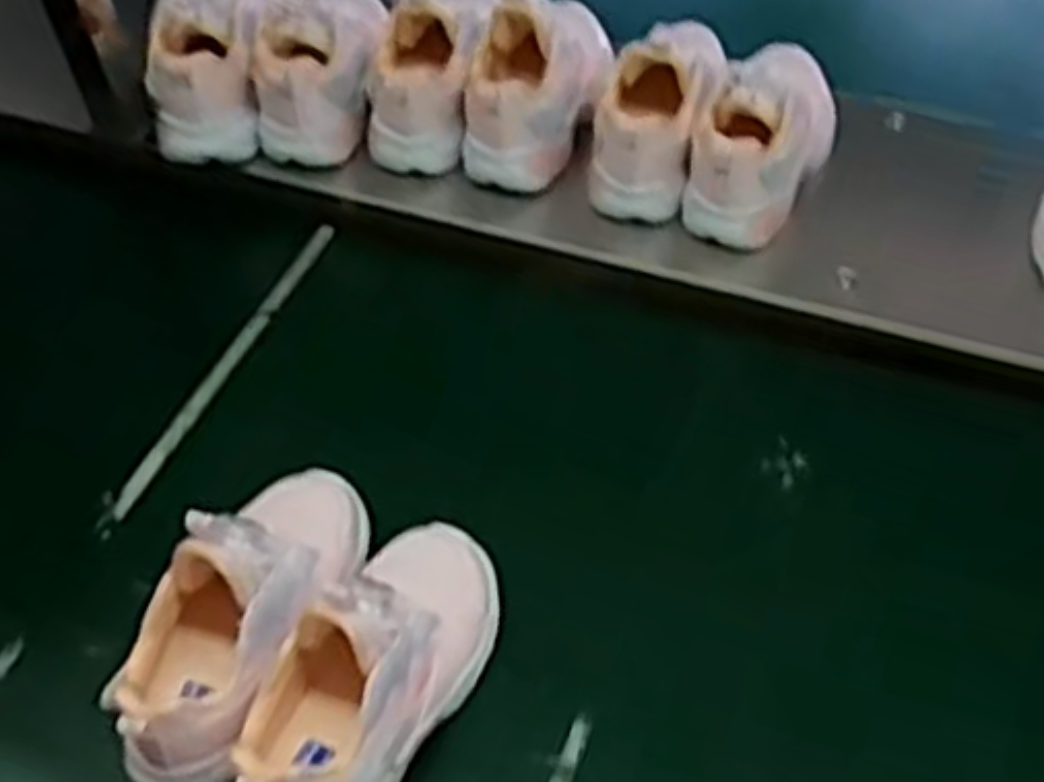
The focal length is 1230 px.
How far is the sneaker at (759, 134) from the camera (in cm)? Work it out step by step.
Edge pixels: (811, 53), (695, 236)
Actual size across the line of sight ~ 15.5 cm
Apparent size = sqrt((811 - 695)**2 + (236 - 53)**2) = 217 px
Depth = focal length * actual size / apparent size = 1230 * 15.5 / 217 = 87.9 cm
